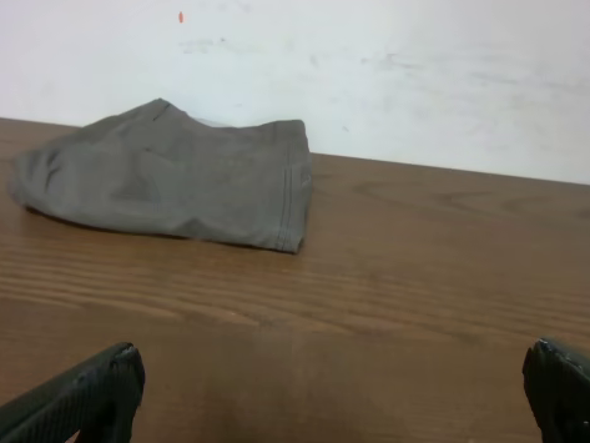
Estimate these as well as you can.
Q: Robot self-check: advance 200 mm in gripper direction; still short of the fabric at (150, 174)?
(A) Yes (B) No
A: A
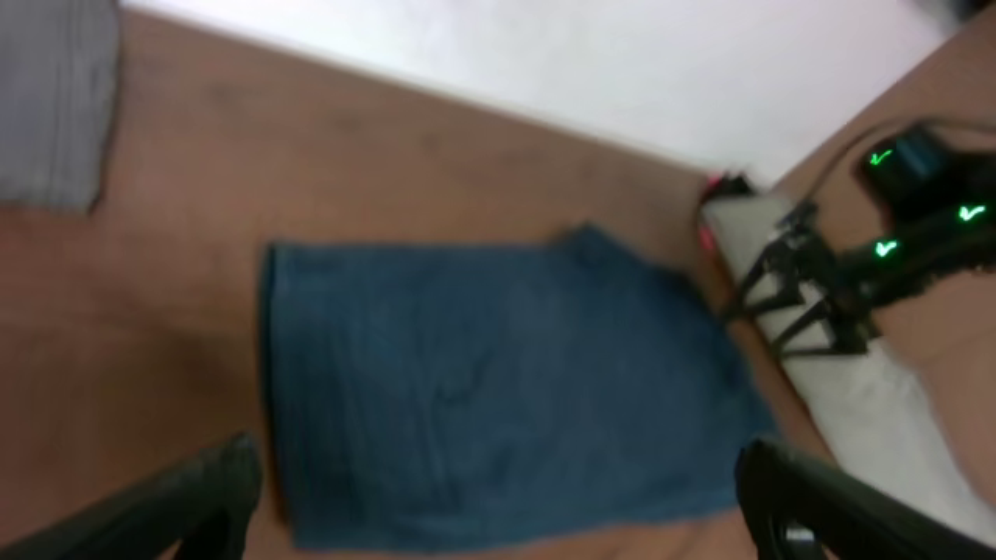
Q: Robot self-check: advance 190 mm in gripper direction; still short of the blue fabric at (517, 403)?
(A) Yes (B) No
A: A
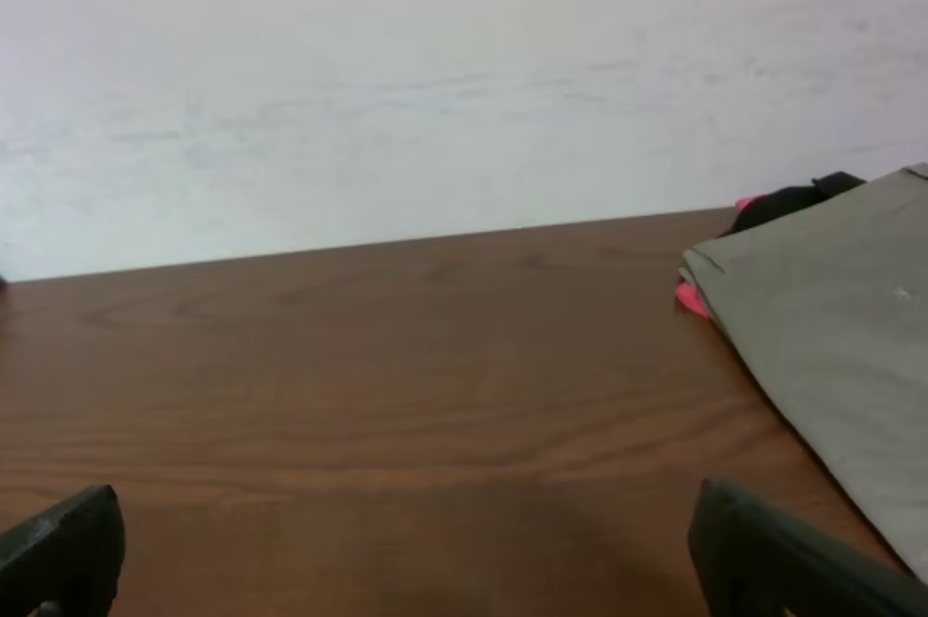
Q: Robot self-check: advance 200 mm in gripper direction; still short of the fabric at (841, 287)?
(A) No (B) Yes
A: B
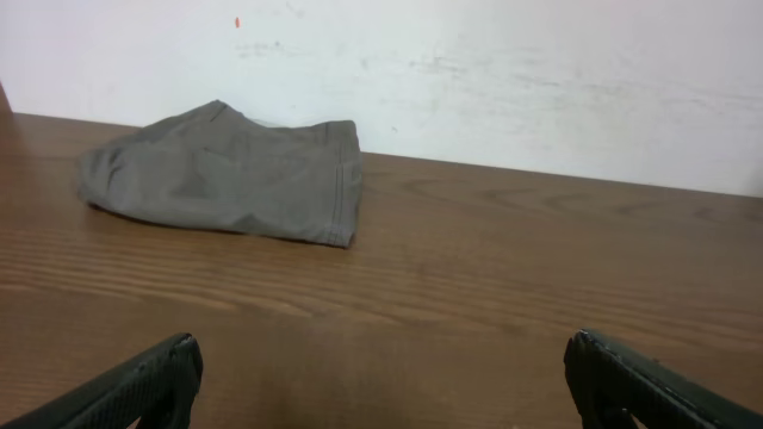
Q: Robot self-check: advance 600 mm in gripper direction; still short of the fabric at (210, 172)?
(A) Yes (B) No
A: B
